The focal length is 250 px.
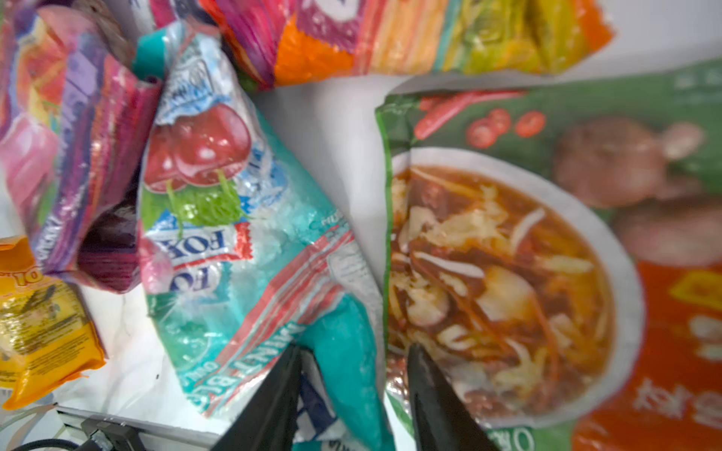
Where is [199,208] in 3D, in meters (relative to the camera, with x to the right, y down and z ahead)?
(-0.052, -0.002, 0.086)

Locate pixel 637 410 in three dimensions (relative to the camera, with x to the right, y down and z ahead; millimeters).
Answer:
(83, 53, 73)

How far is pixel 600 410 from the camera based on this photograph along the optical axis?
7.7cm

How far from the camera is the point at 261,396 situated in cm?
6.8

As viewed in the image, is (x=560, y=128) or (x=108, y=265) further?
(x=108, y=265)

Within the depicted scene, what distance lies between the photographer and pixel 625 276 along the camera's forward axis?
0.07 metres

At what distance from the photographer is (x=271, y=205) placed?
0.09m

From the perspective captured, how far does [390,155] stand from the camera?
0.08 m

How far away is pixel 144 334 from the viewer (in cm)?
23.0

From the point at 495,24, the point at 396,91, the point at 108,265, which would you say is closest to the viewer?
the point at 495,24

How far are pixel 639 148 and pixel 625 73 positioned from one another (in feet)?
0.06

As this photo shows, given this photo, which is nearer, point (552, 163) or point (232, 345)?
point (552, 163)

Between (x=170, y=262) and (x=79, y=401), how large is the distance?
487 millimetres

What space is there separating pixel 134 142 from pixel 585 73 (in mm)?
141

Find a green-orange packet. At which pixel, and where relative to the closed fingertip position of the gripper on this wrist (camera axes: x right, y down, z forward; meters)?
[508,254], offset (0.050, -0.039, -0.016)

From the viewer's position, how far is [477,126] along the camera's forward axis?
72 millimetres

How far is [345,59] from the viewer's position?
0.07 meters
